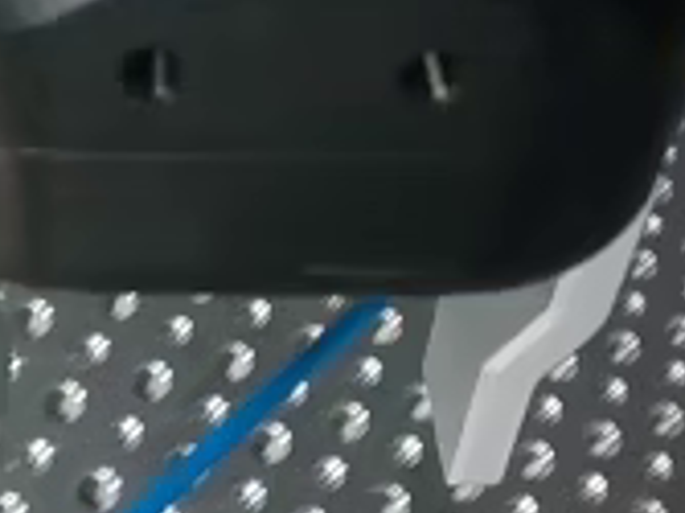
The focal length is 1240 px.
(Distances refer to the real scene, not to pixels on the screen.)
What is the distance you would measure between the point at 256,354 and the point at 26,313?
0.165ft

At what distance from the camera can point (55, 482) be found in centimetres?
23.4

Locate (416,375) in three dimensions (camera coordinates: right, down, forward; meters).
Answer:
(0.016, 0.026, 0.281)

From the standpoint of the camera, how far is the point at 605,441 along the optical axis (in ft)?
0.955

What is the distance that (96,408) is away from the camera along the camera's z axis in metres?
0.245

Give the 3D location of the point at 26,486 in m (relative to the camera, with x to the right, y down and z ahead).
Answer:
(-0.060, 0.044, 0.231)

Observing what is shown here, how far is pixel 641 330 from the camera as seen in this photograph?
314mm

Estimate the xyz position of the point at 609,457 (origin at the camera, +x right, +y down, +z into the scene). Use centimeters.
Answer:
(5.9, 4.5, 29.0)

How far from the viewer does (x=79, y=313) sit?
0.255 meters

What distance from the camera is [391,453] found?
26.7 cm

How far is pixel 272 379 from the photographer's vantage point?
265mm

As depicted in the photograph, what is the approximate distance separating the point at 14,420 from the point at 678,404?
0.518 ft

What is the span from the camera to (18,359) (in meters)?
0.244

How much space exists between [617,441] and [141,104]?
0.227 meters

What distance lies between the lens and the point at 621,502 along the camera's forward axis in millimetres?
284
